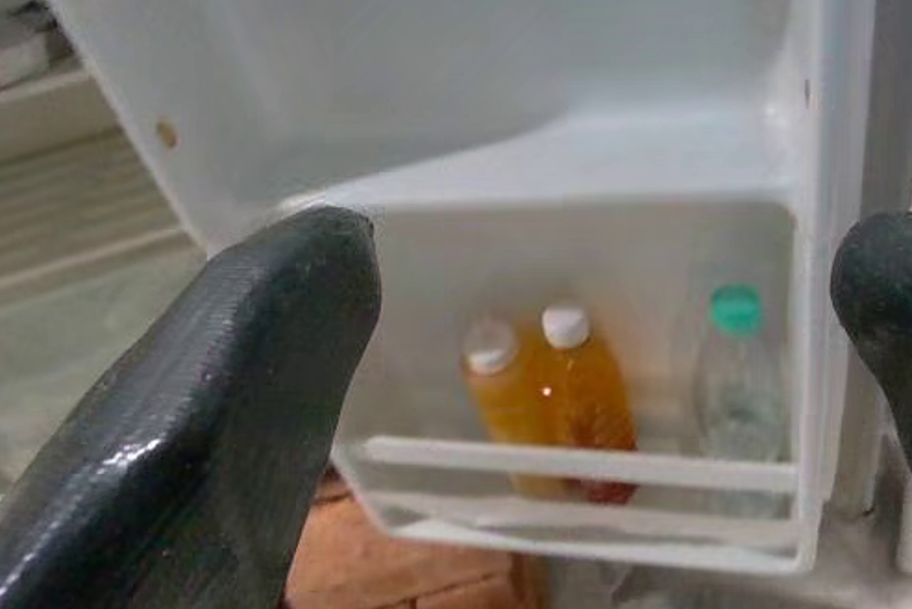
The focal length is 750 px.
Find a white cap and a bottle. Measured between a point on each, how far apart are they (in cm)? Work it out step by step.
White cap: pixel (565, 319), depth ≈ 52.2 cm
Bottle: pixel (592, 419), depth ≈ 56.0 cm
Offset across the image ≈ 8.3 cm
Depth offset = 56.0 - 52.2 = 3.8 cm
Straight-line distance = √(offset across the image² + depth offset²) = √(8.3² + 3.8²) = 9.1 cm
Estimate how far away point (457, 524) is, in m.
0.63
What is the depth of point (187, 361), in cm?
6.2
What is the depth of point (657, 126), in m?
0.42
